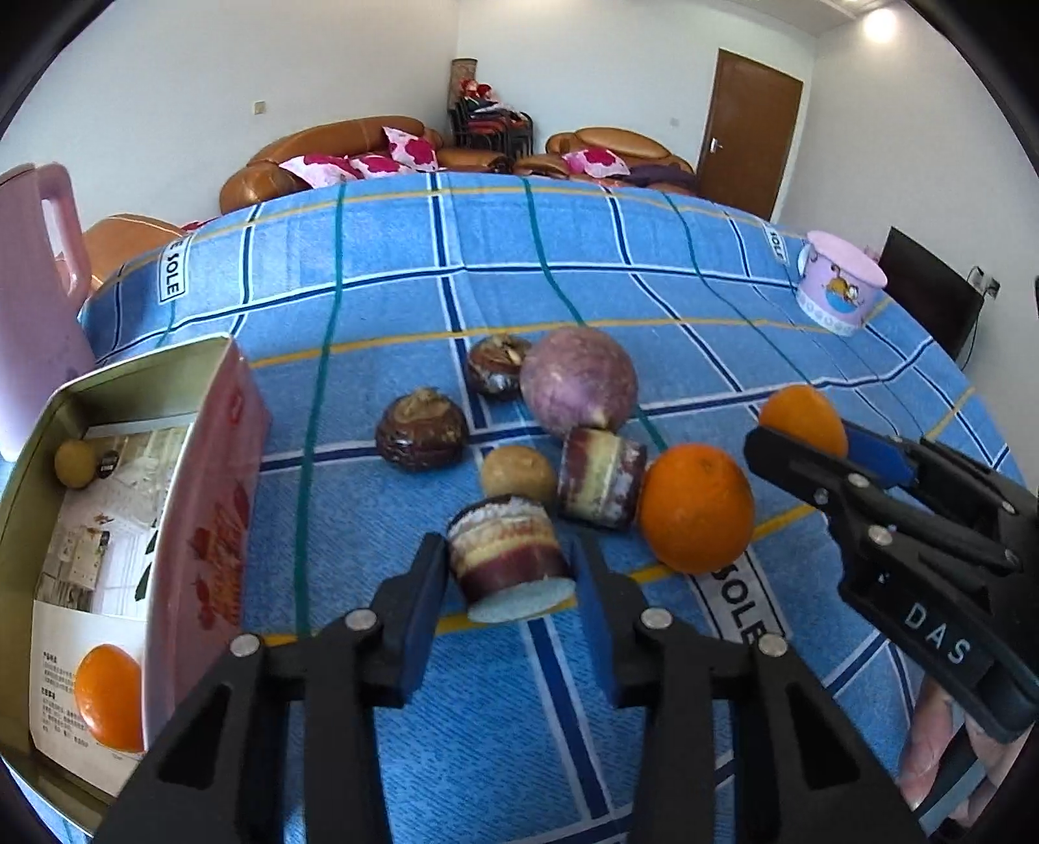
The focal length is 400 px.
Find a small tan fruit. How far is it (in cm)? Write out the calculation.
Position in the image: (518, 471)
Edge pixels: (480, 467), (556, 479)
Size in pixels = √((556 − 480)² + (479 − 467)²) = 77 px
Actual size ≈ 2.7 cm
Distance from the camera = focal length × actual size / size in pixels = 400 × 2.7 / 77 = 14.0 cm
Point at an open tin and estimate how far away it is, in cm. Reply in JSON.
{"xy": [215, 494], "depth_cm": 10.7}
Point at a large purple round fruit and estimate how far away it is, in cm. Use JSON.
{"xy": [578, 387], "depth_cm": 14.2}
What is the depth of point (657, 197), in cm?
31.9
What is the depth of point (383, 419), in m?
0.15
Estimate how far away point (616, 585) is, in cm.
8.8
